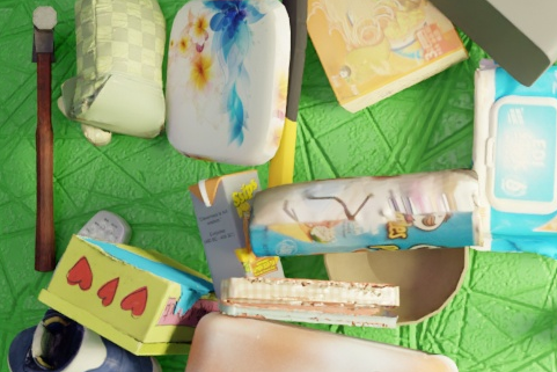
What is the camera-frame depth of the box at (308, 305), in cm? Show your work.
Edge pixels: (218, 295), (399, 306)
True span parallel to the image plane ≈ 17.8 cm
Span in pixels = √((399 - 218)² + (306 - 295)²) = 181 px
Focal length ≈ 1060 px
Distance = focal length × true span / span in pixels = 1060 × 17.8 / 181 = 104.2 cm
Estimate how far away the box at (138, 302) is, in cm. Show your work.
Edge pixels: (59, 260), (194, 333)
True span parallel to the image plane ≈ 15.8 cm
Span in pixels = √((194 - 59)² + (333 - 260)²) = 153 px
Distance = focal length × true span / span in pixels = 1060 × 15.8 / 153 = 109.5 cm
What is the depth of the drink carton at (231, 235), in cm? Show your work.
Edge pixels: (222, 175), (249, 277)
True span parallel to the image plane ≈ 11.1 cm
Span in pixels = √((249 - 222)² + (277 - 175)²) = 106 px
Distance = focal length × true span / span in pixels = 1060 × 11.1 / 106 = 111.0 cm
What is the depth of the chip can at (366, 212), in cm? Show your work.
Edge pixels: (250, 218), (479, 208)
True span parallel to the image plane ≈ 22.7 cm
Span in pixels = √((479 - 250)² + (218 - 208)²) = 229 px
Distance = focal length × true span / span in pixels = 1060 × 22.7 / 229 = 105.1 cm
